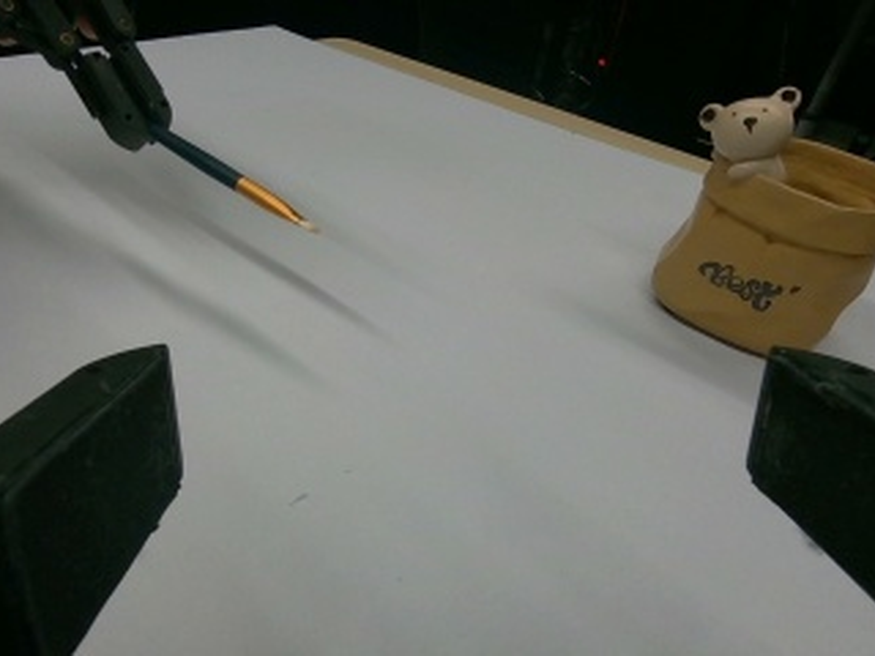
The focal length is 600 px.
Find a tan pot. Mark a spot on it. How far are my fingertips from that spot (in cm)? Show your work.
Where the fingertips would meet: pixel (458, 372), depth ~ 11.2 cm
Tan pot: pixel (769, 258), depth ~ 24.2 cm
Forward = object depth - fingertip depth = 24.2 - 11.2 = 13.0 cm
Right of the fingertips ~ 13.8 cm
Down from the fingertips ~ -3.7 cm
Distance = sqrt(forward**2 + right**2 + down**2) = sqrt(13.0**2 + 13.8**2 + (-3.7)**2) = 19.3 cm
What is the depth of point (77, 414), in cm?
6.5
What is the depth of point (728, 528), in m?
0.196
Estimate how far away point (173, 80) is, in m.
0.502
